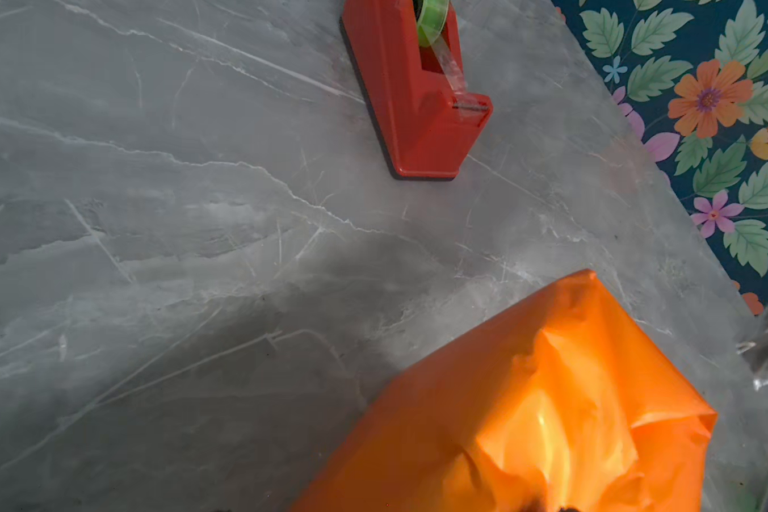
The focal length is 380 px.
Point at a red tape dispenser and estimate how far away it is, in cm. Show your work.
Location: (401, 31)
Opposite edges: (363, 89), (461, 54)
Size in the image = sqrt((461 - 363)^2 + (89 - 54)^2) = 104 px
Physical size ≈ 7.3 cm
Distance from the camera = focal length * physical size / size in the image = 380 * 7.3 / 104 = 26.7 cm
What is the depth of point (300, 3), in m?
0.303
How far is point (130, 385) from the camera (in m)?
0.171
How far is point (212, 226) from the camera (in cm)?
21.1
